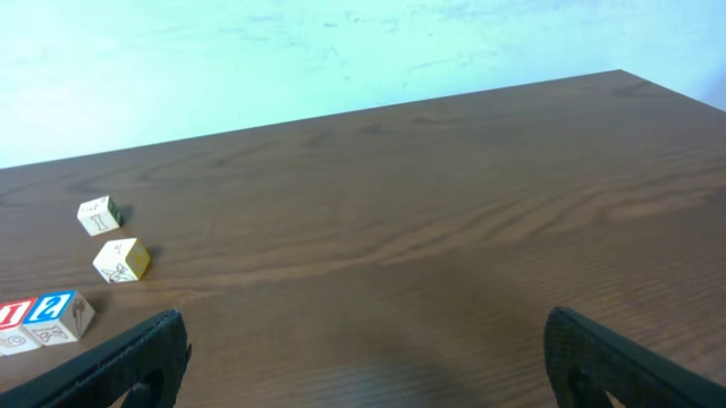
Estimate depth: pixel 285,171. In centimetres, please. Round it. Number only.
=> 48
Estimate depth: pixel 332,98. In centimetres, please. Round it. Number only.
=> 61
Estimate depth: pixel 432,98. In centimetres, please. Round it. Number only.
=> 63
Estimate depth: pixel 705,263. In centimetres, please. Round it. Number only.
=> 30
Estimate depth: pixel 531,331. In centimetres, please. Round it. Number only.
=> 26
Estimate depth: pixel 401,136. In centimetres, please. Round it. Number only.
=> 52
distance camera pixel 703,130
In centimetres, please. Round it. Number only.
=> 45
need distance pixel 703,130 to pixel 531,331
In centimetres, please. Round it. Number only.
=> 40
